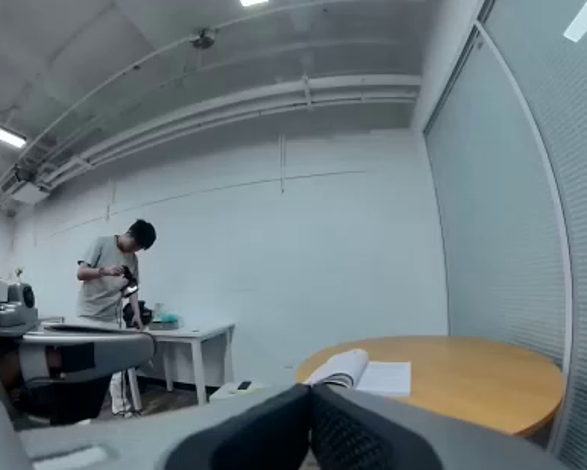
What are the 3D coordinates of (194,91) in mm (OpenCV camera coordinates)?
(-1048, -1539, 2229)

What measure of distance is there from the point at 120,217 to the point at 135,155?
2.932ft

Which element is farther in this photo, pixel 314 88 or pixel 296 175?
pixel 296 175

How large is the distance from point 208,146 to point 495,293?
2968 millimetres

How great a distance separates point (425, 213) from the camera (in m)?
1.912

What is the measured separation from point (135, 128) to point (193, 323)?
2174mm

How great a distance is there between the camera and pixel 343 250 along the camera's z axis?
2.002 m

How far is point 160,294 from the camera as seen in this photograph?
7.553 feet

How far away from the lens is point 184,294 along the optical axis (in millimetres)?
2237

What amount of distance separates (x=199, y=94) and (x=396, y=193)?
2.211m

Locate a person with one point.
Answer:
(114, 273)

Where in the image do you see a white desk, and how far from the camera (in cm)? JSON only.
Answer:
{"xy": [181, 337], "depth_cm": 153.7}

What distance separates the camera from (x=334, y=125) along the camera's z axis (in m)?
2.342

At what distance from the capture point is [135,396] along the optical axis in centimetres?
152.6

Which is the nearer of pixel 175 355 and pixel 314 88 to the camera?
pixel 314 88

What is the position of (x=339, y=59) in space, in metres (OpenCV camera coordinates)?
(0.413, -1.768, 2.040)

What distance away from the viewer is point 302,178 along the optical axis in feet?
7.406

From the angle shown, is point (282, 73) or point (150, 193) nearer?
point (282, 73)

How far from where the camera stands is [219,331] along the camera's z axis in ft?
5.931
